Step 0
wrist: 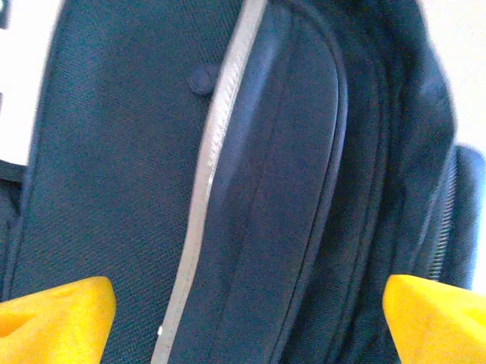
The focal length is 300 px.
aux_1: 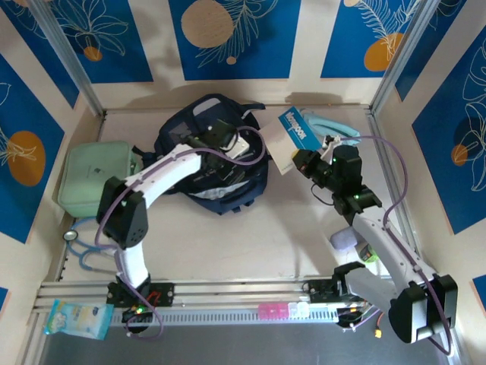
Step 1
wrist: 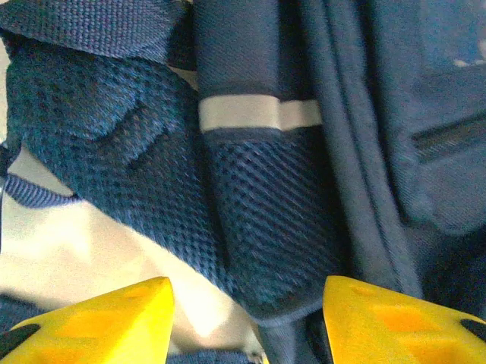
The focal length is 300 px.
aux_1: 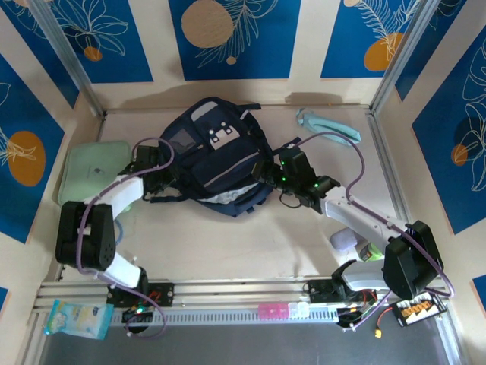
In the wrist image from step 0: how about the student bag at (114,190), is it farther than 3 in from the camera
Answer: yes
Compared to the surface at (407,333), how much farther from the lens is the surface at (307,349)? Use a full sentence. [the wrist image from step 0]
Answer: Taking the surface at (407,333) as the reference, the surface at (307,349) is farther away by 2.2 in.
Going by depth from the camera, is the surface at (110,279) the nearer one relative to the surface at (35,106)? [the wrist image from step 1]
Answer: no
